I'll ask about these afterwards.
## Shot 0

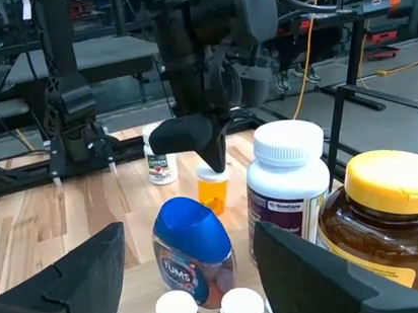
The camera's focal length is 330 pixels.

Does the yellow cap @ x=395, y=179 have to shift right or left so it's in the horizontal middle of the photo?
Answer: left
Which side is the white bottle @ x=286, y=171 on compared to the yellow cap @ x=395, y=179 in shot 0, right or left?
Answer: left
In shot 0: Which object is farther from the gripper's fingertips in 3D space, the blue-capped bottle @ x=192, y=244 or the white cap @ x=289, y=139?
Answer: the white cap
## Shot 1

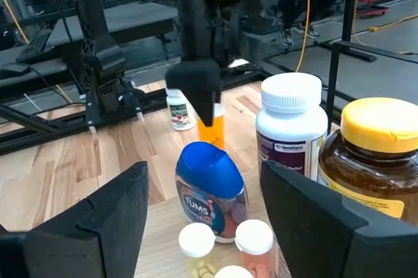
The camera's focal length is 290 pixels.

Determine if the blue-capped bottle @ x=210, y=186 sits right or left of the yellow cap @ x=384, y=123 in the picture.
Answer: left
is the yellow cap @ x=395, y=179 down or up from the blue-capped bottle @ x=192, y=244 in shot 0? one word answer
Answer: up
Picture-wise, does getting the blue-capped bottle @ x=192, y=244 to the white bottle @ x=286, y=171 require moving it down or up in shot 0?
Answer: up
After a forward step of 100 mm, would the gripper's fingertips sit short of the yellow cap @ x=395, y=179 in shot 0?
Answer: no
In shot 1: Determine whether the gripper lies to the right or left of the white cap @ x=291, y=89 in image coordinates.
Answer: left
